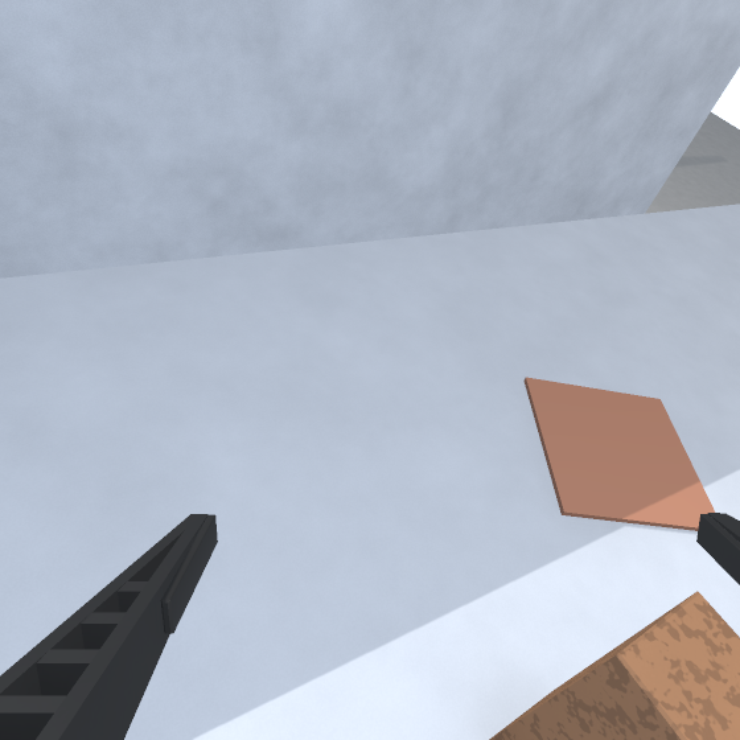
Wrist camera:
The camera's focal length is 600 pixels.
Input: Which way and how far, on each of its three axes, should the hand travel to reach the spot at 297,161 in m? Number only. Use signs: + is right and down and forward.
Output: (-0.079, -0.106, 0.383)
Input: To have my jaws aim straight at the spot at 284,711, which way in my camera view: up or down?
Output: down
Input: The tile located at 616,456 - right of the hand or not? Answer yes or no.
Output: yes
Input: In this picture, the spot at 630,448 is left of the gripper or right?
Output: right
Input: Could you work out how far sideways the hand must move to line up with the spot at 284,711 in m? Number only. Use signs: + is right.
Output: -0.049
